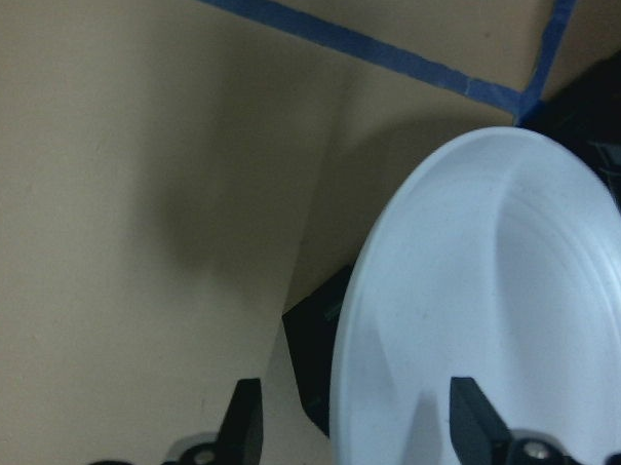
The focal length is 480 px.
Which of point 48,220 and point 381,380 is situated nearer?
point 381,380

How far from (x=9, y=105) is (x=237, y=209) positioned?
9.7 centimetres

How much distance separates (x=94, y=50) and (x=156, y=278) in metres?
0.096

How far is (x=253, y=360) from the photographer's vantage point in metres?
0.227

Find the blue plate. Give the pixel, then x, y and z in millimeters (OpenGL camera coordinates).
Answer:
[499, 312], at (83, -35, -207)

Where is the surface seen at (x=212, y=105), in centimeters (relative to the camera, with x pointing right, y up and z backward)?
(-4.1, 5.3, -19.9)

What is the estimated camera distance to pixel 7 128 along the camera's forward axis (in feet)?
0.619

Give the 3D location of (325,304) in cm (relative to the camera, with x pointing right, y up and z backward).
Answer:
(0.7, -3.2, -21.1)

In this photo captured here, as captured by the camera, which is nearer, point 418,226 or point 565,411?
point 418,226

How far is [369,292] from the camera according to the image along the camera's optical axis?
17.1cm

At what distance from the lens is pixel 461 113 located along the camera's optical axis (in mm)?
216

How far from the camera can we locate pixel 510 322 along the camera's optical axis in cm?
20.9

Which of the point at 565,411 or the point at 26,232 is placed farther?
the point at 565,411

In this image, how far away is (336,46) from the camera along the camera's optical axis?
20.1cm

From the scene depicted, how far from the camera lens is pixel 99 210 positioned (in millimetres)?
201

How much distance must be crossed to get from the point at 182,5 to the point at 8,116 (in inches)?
3.18

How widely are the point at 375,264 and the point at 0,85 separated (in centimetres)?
15.9

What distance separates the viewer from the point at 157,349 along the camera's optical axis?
218 mm
